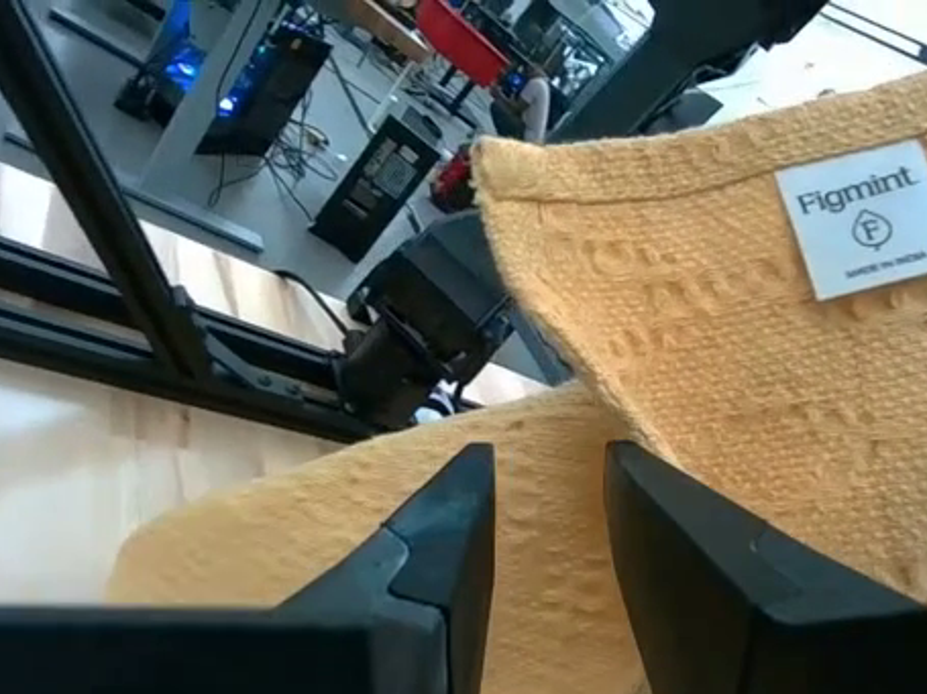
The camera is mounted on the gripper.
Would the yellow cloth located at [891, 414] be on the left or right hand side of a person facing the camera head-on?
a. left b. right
a. left

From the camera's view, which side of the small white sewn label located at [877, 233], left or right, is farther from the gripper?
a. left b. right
b. right

